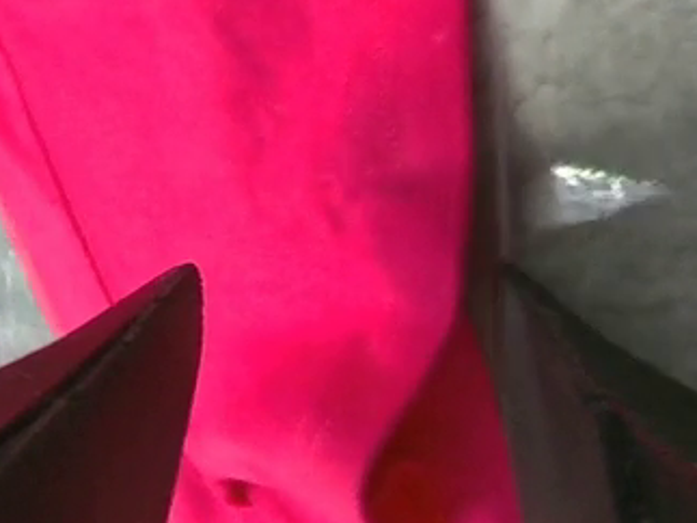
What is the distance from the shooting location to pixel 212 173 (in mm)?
178

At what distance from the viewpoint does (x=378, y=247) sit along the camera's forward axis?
0.155 m

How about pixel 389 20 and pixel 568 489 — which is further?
pixel 389 20

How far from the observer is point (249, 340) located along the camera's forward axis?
194 mm

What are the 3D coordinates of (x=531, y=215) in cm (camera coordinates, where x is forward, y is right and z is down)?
(13.8, 3.0, -0.8)

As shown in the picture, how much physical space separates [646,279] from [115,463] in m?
0.079

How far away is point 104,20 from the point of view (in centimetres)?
19.9

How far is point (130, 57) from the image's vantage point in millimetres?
198

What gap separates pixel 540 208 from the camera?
136 millimetres

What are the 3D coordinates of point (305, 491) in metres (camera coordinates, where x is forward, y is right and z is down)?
(0.162, -0.008, 0.042)

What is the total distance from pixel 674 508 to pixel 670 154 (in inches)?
2.55

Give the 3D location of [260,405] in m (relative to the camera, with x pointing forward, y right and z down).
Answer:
(0.176, -0.018, 0.029)

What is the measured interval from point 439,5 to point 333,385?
2.93 inches

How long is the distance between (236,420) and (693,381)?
0.309 ft

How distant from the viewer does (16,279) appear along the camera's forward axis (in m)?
0.408

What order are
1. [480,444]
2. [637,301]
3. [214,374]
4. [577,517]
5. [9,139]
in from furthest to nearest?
[9,139] → [214,374] → [480,444] → [637,301] → [577,517]

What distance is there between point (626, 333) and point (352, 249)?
0.169 ft

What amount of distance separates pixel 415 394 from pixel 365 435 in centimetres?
1.1

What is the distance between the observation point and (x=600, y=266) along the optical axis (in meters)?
0.133

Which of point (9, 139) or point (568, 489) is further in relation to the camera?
point (9, 139)

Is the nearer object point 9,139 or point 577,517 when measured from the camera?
point 577,517

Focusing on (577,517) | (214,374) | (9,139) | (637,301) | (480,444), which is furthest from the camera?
(9,139)

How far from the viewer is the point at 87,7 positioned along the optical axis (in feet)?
0.662
